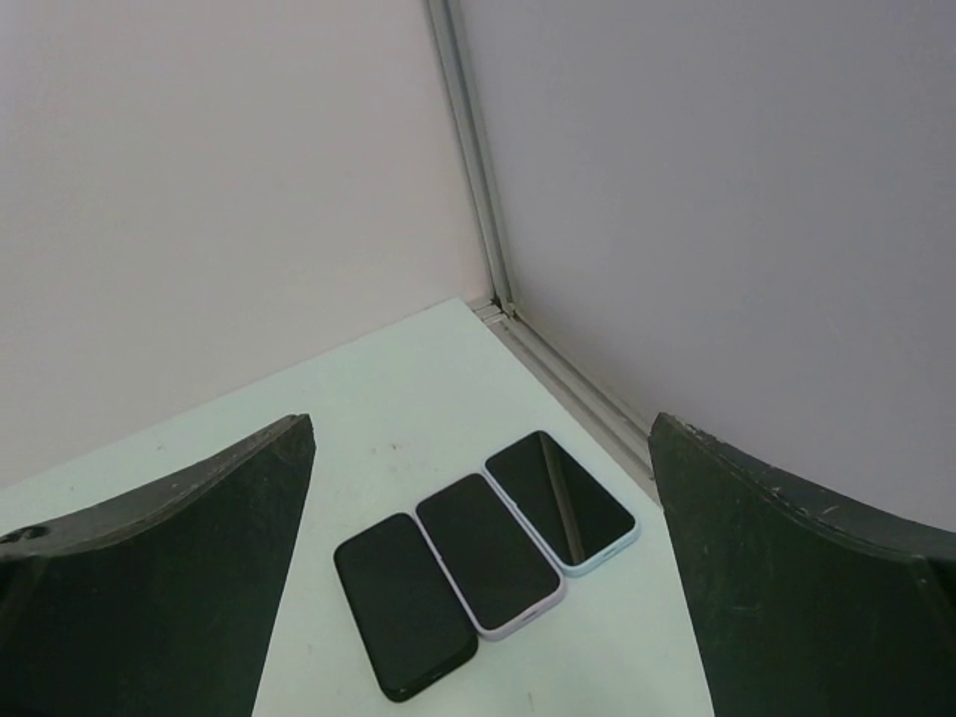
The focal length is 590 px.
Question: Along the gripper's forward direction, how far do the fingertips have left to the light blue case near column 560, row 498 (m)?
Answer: ~0.142 meters

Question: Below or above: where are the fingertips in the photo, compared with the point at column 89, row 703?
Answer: Above

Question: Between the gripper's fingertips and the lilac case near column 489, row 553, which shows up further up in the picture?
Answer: The gripper's fingertips

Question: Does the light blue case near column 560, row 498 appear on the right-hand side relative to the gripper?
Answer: Yes

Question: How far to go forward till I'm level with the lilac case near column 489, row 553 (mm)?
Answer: ~95 millimeters

